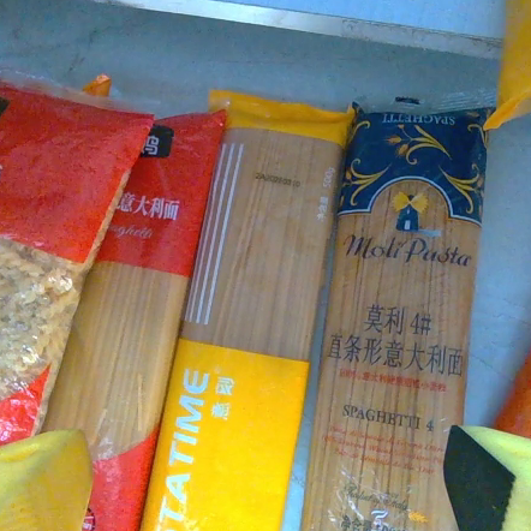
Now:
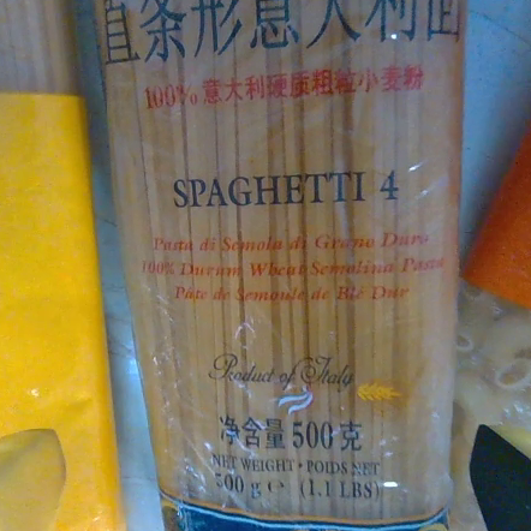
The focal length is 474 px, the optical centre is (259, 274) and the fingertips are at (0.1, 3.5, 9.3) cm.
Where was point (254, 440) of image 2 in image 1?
[356, 530]
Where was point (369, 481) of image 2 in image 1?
out of view
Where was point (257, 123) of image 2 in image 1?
[381, 390]
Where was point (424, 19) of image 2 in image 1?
[447, 368]
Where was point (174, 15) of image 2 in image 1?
[357, 347]
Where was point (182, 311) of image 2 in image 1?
[335, 460]
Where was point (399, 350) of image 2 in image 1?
[429, 499]
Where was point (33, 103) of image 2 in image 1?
[294, 364]
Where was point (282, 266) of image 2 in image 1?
[382, 448]
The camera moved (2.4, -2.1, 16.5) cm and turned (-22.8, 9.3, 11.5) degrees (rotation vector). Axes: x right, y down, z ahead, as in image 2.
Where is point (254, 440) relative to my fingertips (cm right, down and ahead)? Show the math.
In image 1: (356, 530)
Lens distortion: small
With the camera's turn undone = (356, 530) rotated by (22.8, -9.3, -11.5) degrees = (296, 305)
Disparity in y = 305 - 440 = -135 px
Pixels from centre = 305 - 274 = 31 px
Depth = (focal length * move down - pixels from centre * move ahead) / disparity = (474 * (-2.1) - 31 * 16.5) / (-135) = (-995.4 - 511.5) / (-135) = -1506.9 / (-135) = 11.2 cm
Right of the camera = (x - centre x) * depth / focal length = (254 - 259) * 11.2 / 474 = -0.1 cm
Down from the camera = (y - centre y) * depth / focal length = (440 - 274) * 11.2 / 474 = 3.9 cm
From the fingertips = (right, down, depth) - fingertips = (-0.1, 3.9, 11.2) - (0.1, 3.5, 9.3) = (-0.2, 0.4, 1.9) cm
Between the fingers? no
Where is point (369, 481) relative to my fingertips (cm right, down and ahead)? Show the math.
In image 1: out of view, so can't triangulate
Depth by eye ≈ 11.0 cm
Right of the camera = (x - centre x) * depth / focal length = (369 - 259) * 11.0 / 474 = 2.6 cm
Down from the camera = (y - centre y) * depth / focal length = (481 - 274) * 11.0 / 474 = 4.8 cm
From the fingertips = (right, down, depth) - fingertips = (2.6, 4.8, 11.0) - (0.1, 3.5, 9.3) = (2.5, 1.3, 1.7) cm
Between the fingers? no
